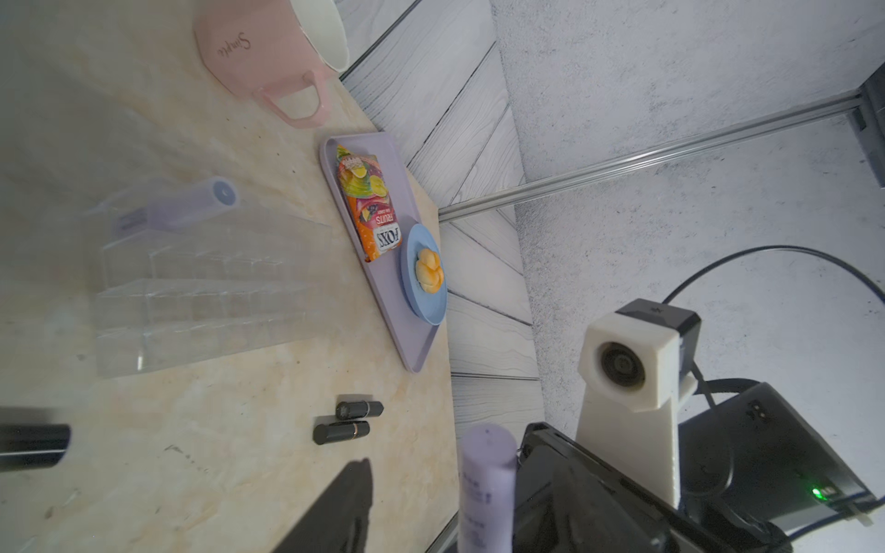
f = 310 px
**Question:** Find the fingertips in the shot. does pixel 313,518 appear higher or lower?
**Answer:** lower

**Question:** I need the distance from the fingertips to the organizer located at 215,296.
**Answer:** 256 millimeters

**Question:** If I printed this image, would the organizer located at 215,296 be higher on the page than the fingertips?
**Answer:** yes

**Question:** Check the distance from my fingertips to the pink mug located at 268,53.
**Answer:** 316 millimeters

